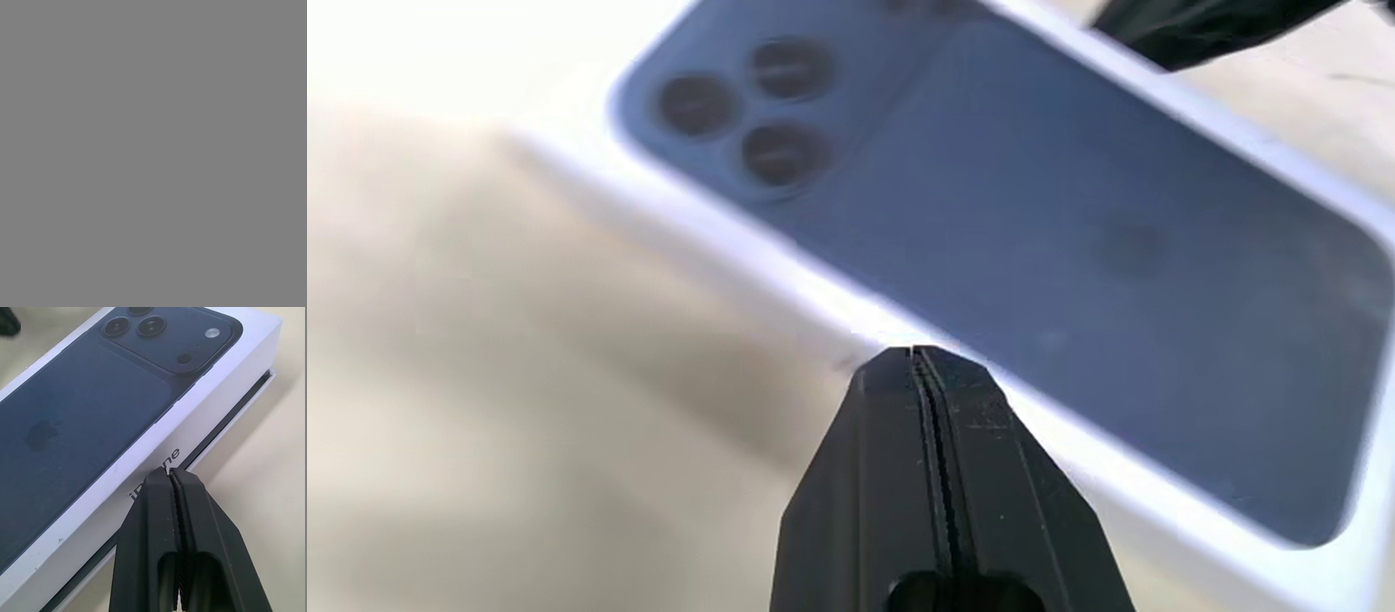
The range from the camera to the white box near (212,415) is 106 millimetres.
The range from the camera to the spot at pixel (94,346) is 122 millimetres.
The range from the camera to the spot at pixel (267,352) is 110 millimetres.
The range from the camera to the spot at pixel (157,462) is 95 millimetres.
The range from the camera to the spot at pixel (126,426) is 96 millimetres.
The range from the camera to the spot at pixel (180,436) is 96 millimetres.
